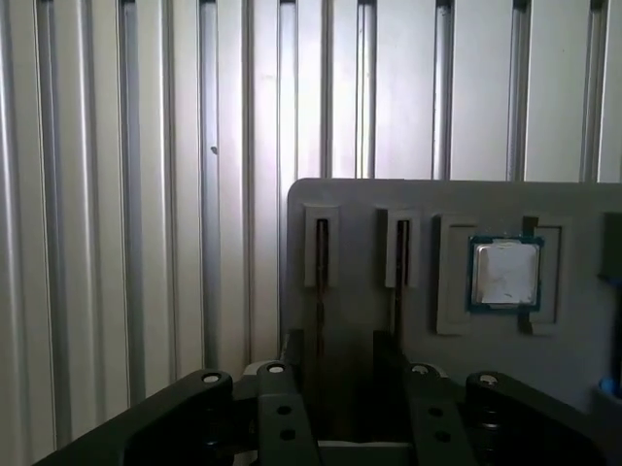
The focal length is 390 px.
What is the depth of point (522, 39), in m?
0.194
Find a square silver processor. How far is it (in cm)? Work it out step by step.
Pixel: (506, 264)
Edge pixels: (503, 306), (507, 240)
Size in pixels = √((507 − 503)² + (306 − 240)²) = 66 px
Physical size ≈ 3.2 cm
Distance = focal length × physical size / size in pixels = 390 × 3.2 / 66 = 18.9 cm
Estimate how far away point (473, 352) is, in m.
0.196
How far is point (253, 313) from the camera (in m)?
0.201
